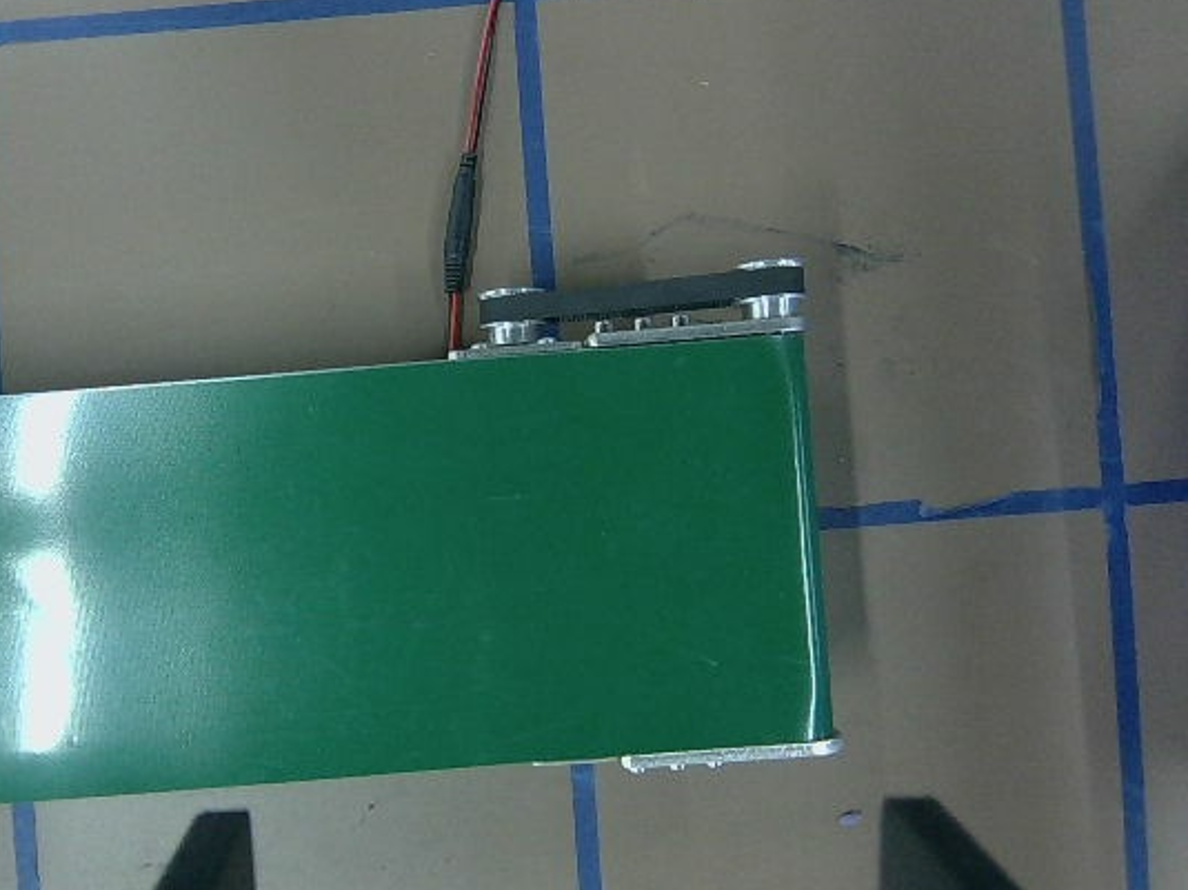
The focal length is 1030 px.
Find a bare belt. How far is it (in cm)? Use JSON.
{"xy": [303, 582], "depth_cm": 38.1}
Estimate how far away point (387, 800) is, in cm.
44.6
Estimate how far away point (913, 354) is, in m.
0.44
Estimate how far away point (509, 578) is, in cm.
38.1
